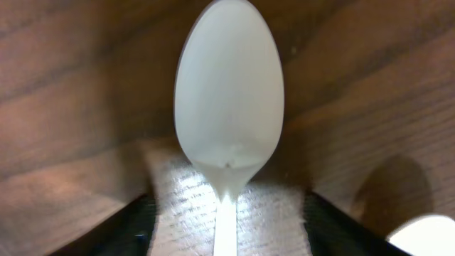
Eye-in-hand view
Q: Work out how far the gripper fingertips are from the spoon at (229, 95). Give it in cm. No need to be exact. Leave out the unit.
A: 5
